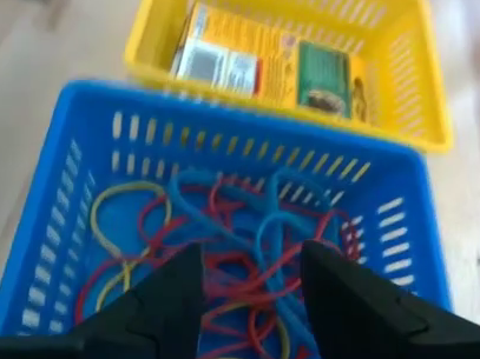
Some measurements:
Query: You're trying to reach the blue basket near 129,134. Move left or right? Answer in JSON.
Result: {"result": "left"}
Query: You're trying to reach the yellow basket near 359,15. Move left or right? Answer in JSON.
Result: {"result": "right"}
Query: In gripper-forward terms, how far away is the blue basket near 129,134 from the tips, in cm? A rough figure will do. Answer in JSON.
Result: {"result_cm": 6}
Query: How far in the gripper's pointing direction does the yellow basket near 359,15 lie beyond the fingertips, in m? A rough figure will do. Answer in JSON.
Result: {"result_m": 0.16}
